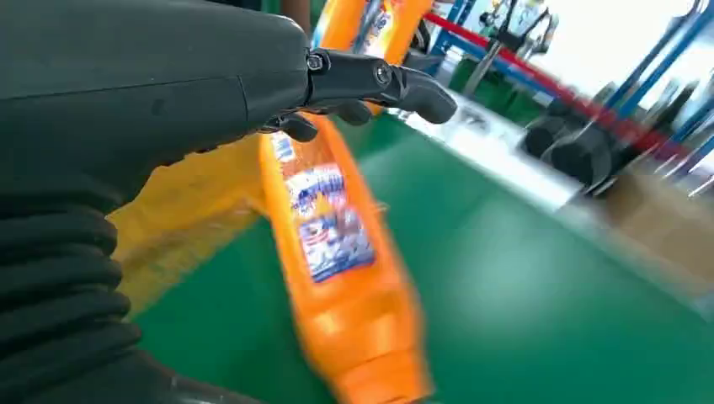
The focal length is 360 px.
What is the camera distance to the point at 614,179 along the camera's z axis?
792mm

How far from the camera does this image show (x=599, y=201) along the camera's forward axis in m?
0.794

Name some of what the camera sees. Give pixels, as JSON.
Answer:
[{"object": "orange bottle", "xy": [336, 243]}]
